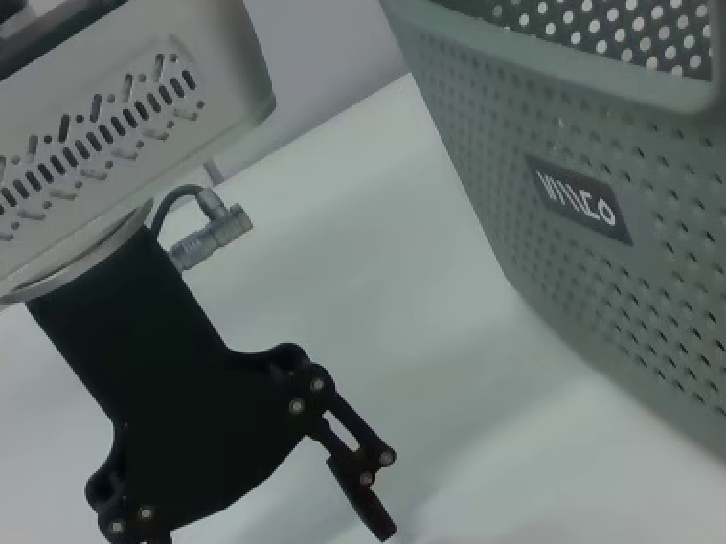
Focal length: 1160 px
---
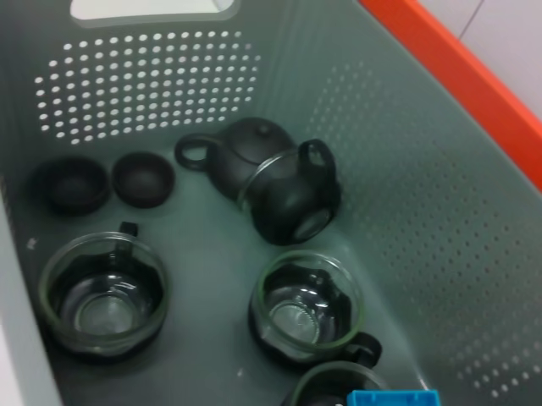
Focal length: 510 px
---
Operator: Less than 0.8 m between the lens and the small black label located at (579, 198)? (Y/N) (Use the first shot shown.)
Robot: Y
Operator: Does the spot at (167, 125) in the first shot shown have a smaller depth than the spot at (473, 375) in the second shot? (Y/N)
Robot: Y
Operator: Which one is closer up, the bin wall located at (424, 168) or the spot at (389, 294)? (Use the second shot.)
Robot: bin wall located at (424, 168)
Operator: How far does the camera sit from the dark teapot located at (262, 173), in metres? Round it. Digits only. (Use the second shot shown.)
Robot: 0.38
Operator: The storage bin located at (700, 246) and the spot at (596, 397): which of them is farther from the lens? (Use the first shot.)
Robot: spot at (596, 397)
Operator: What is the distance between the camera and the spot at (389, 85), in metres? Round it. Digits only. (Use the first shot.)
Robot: 0.80
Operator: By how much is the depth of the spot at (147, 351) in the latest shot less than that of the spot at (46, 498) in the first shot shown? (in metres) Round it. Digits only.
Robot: 0.22
